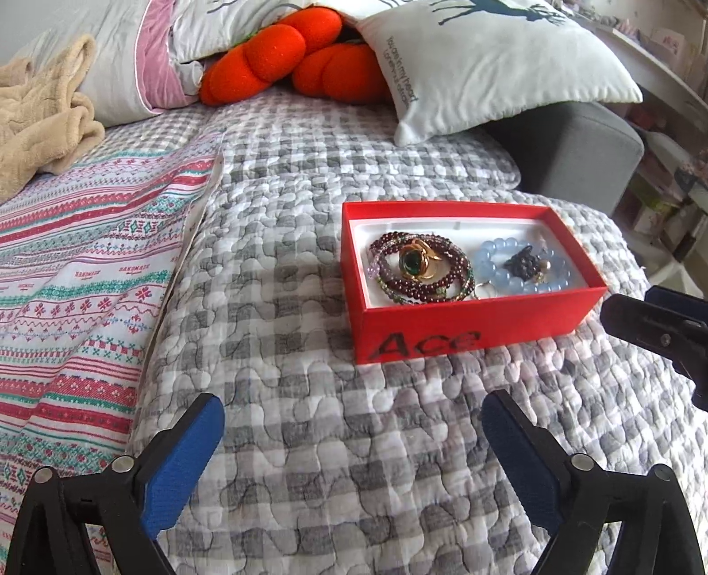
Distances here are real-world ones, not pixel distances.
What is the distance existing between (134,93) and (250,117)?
0.33 meters

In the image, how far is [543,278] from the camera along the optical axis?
0.686 feet

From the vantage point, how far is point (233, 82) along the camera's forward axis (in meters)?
0.53

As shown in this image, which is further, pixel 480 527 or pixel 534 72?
pixel 534 72

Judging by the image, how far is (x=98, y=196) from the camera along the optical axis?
0.38 m

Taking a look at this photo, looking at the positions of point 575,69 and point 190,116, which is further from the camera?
point 190,116

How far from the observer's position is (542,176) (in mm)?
391

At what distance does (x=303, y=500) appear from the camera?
5.70 inches

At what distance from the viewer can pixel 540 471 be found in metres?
0.06

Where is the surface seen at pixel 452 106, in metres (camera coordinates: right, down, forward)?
(0.133, -0.260, 0.375)

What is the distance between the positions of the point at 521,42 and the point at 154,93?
0.74 m

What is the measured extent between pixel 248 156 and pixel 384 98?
300 millimetres

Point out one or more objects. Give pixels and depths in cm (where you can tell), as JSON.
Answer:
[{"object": "pale blue bead bracelet", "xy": [491, 254]}, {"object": "orange cushion", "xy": [275, 58], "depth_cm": 49.4}, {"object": "dark red bead bracelet", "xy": [425, 290]}, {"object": "beige garment", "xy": [40, 115]}, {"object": "red open box", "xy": [482, 325], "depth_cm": 18.8}, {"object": "small dark hair clip", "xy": [525, 263], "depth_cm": 20.2}]

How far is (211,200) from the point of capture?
326mm

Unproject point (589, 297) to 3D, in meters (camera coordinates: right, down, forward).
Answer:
(0.165, 0.000, 0.186)

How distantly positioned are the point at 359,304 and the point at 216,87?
25.39 inches

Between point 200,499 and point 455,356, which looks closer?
point 200,499

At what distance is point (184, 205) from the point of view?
13.39 inches
